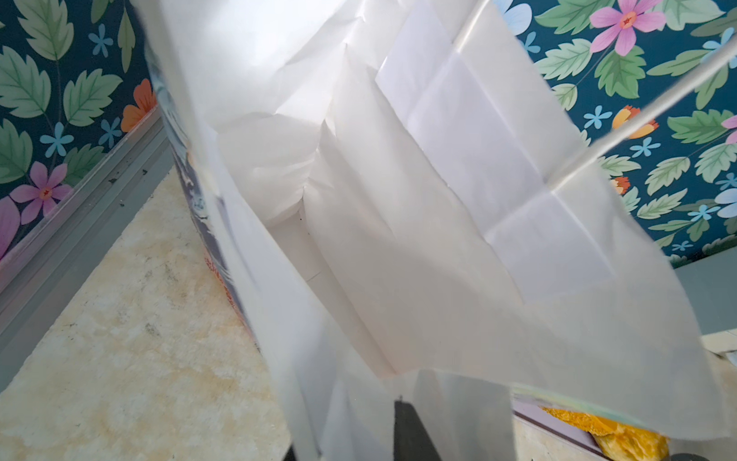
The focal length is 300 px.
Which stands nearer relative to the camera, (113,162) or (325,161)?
(325,161)

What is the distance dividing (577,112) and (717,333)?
1.458 feet

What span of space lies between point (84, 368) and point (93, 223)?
146 millimetres

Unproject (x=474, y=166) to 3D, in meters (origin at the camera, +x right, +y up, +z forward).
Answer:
(0.045, 0.025, 0.130)

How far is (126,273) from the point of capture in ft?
0.90

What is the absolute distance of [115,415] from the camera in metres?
0.22

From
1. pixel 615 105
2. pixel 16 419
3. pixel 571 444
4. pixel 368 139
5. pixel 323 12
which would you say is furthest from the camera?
pixel 615 105

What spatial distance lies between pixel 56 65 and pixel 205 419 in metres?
0.33

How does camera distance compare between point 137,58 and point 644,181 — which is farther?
point 644,181

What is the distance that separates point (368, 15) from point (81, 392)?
0.31 metres

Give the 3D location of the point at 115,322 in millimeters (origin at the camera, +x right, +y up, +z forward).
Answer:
(-215, -74, 252)

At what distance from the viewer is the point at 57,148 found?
30.4 centimetres

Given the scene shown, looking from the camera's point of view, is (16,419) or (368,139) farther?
(16,419)

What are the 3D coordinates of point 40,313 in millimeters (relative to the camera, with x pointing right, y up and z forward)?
(-280, -67, 253)

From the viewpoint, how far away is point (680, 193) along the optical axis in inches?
19.36

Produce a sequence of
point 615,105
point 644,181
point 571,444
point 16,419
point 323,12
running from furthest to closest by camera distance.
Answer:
point 644,181, point 615,105, point 571,444, point 16,419, point 323,12

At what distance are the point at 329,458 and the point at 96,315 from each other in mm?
285

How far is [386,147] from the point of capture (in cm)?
16.8

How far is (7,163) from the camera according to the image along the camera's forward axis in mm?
265

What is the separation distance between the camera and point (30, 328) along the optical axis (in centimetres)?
24.4

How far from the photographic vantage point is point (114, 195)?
0.33 metres

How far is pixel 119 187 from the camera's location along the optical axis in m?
0.34

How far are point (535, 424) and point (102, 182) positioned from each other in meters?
0.56
